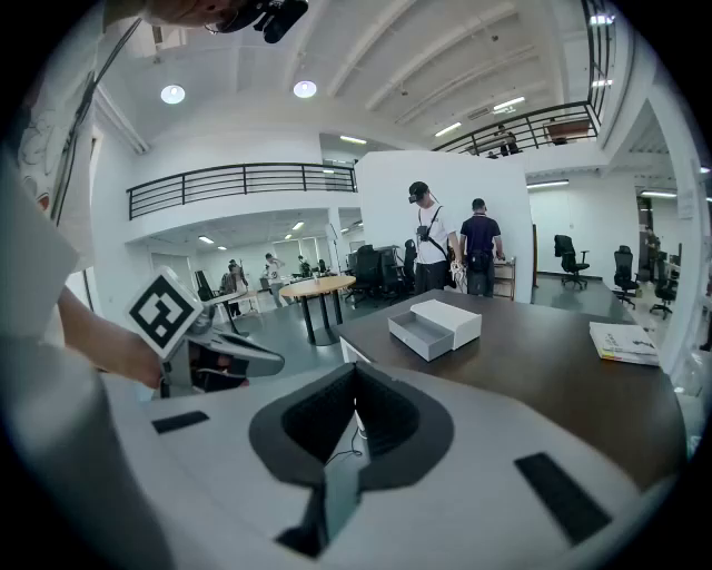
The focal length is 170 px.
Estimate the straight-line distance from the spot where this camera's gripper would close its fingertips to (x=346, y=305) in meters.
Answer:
3.207

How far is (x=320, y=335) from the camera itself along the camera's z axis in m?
2.200

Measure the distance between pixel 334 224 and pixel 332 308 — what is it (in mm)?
2036

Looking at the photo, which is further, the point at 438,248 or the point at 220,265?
the point at 220,265

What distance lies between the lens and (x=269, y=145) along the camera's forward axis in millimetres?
2938

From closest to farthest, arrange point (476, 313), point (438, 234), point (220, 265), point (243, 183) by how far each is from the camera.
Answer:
point (476, 313) < point (438, 234) < point (243, 183) < point (220, 265)

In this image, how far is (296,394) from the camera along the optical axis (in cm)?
6.6

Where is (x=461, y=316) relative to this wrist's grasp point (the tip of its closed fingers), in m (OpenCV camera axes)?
(0.368, 0.067, 0.412)

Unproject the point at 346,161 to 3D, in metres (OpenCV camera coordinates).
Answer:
(-0.261, -3.272, 4.032)

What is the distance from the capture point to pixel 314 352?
1.848 metres

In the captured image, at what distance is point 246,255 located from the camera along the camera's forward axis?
4.688 metres

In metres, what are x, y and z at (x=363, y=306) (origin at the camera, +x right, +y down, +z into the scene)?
(0.131, 0.460, 3.070)

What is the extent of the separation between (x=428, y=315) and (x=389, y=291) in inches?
103.83

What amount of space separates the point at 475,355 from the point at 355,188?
180.61 inches

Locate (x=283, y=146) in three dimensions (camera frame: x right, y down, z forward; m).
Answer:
(-1.685, -3.128, 3.090)

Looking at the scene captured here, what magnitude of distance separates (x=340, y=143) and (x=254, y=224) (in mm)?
3141

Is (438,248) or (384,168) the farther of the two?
(384,168)

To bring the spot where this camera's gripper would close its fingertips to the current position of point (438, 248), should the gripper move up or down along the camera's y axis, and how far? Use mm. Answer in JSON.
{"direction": "up", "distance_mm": 384}

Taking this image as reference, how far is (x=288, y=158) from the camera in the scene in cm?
320.8

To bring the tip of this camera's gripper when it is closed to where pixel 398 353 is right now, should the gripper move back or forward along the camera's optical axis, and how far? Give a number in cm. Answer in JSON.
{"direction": "forward", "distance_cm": 41.1}

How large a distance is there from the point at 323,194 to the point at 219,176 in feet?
7.577

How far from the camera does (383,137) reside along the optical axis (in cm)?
375.8

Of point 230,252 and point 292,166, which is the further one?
point 230,252

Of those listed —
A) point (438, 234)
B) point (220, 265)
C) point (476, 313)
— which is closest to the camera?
point (476, 313)

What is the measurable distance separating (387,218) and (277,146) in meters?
3.054

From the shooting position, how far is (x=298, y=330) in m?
2.487

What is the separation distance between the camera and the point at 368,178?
3.634 m
